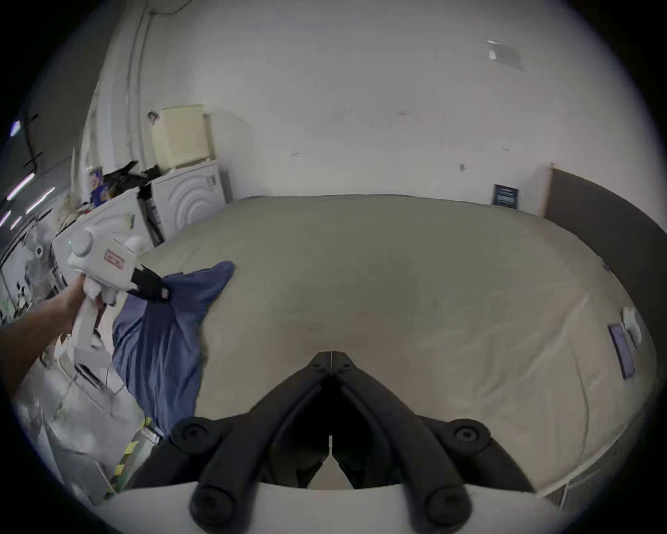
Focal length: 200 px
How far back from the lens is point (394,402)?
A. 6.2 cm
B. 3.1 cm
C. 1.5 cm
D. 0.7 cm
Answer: A. 6.2 cm
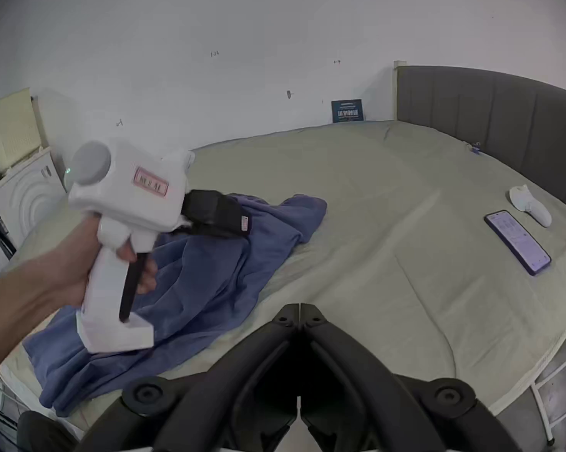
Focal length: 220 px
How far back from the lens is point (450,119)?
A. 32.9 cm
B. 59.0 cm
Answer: B. 59.0 cm
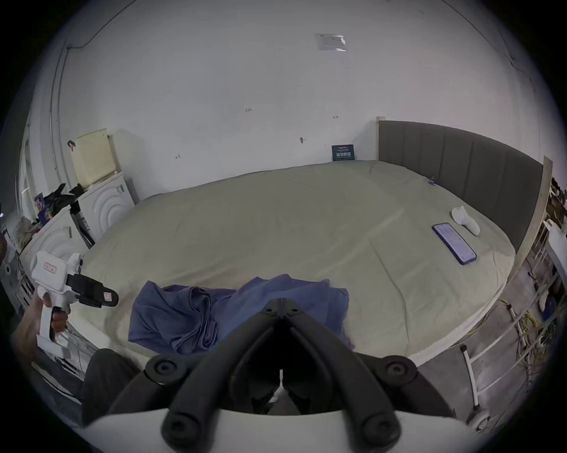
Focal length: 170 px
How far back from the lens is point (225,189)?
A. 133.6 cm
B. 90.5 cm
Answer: B. 90.5 cm
